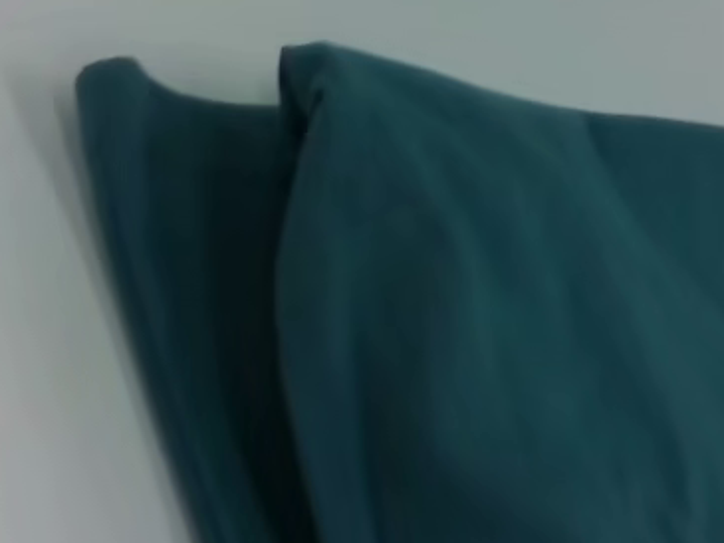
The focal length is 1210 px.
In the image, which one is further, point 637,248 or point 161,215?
point 637,248

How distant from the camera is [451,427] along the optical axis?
234mm

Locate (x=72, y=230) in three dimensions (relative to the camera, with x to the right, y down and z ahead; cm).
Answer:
(-6.1, -0.9, 25.0)

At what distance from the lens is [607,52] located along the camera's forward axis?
414 millimetres

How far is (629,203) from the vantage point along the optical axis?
33.4 centimetres

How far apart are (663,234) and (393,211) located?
0.363 feet

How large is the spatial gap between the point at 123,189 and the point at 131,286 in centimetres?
2.4

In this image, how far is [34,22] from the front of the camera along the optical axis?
0.921 feet

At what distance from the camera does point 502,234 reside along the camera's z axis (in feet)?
0.89

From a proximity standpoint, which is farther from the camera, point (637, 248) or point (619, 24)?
point (619, 24)

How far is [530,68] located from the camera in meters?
0.38

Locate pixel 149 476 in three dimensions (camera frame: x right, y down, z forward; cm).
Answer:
(-4.0, 3.9, 22.5)

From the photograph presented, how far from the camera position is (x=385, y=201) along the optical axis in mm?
255

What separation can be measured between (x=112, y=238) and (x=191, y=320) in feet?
0.08

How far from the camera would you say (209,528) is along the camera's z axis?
0.734ft

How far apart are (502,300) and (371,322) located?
0.110 feet

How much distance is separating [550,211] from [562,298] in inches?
0.94

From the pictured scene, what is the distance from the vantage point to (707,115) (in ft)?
1.39

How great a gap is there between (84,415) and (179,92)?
89 mm

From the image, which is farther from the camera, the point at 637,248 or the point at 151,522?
the point at 637,248

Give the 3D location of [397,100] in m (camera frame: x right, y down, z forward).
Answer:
(0.008, -0.038, 0.272)

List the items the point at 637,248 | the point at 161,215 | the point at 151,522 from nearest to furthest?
the point at 151,522 → the point at 161,215 → the point at 637,248

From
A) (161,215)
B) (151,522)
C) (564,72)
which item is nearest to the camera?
(151,522)
